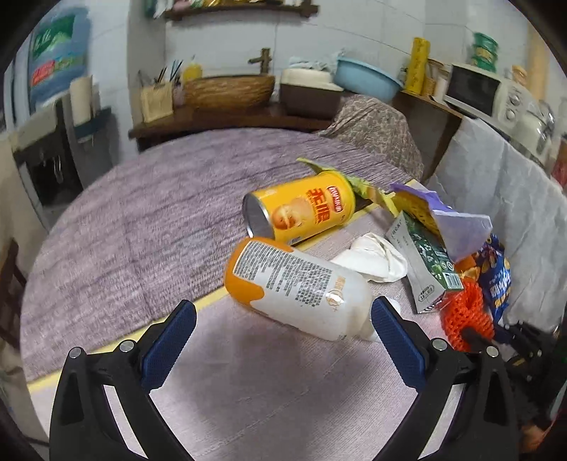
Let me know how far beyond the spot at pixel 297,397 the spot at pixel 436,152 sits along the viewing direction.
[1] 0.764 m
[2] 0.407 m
1

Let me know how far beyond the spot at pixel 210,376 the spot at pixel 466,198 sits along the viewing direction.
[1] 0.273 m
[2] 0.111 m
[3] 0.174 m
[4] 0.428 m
4

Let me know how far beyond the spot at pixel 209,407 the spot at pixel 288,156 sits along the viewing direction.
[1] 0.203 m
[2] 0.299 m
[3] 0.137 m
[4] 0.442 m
2

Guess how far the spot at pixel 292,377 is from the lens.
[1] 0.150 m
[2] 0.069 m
1

